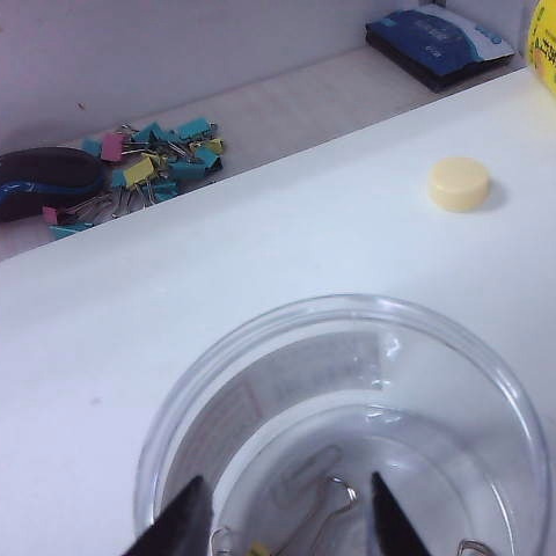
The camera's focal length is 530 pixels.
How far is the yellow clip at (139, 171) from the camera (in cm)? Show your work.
True span ≈ 2.4 cm
Edge pixels: (125, 177), (152, 166)
Span in the image = √((152 − 125)² + (177 − 166)²) = 29 px
Distance = focal length × true span ÷ span in the image = 530 × 2.4 ÷ 29 = 43.9 cm
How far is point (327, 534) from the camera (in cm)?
17.6
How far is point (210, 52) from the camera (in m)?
0.49
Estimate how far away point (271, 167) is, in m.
0.33
